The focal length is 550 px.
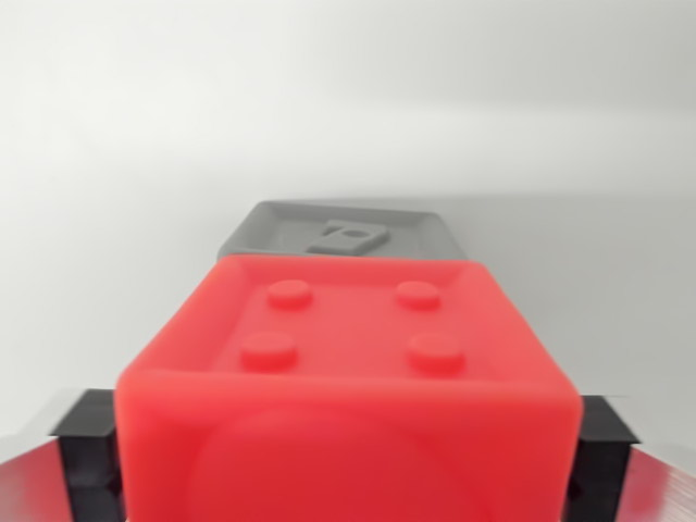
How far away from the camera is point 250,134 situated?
157mm

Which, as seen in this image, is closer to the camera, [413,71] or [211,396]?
[211,396]

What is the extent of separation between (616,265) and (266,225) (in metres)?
0.11

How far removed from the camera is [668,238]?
6.57 inches

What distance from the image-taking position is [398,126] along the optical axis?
0.16 metres

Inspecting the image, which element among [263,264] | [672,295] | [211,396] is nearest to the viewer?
[211,396]

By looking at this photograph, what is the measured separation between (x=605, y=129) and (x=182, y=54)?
0.393 feet

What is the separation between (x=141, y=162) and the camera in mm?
159

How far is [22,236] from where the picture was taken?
165 mm

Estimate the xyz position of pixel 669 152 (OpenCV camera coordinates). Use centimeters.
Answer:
(9.0, -3.2, 16.0)

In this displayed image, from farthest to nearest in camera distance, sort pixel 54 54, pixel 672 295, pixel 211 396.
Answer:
pixel 672 295, pixel 54 54, pixel 211 396

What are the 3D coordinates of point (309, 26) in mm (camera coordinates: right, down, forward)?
(-13, -64, 149)

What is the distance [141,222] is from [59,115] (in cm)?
3.6

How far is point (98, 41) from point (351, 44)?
0.224 feet

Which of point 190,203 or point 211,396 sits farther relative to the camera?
point 190,203

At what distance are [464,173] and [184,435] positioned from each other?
4.58 inches

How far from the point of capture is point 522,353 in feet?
0.26

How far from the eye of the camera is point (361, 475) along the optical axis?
0.232ft

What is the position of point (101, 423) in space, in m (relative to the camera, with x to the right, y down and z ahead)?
(-0.040, 0.025, 0.087)

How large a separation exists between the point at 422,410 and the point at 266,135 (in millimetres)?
109

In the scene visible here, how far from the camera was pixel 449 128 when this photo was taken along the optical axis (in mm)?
157

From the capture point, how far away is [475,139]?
0.518 feet

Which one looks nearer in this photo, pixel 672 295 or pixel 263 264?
pixel 263 264
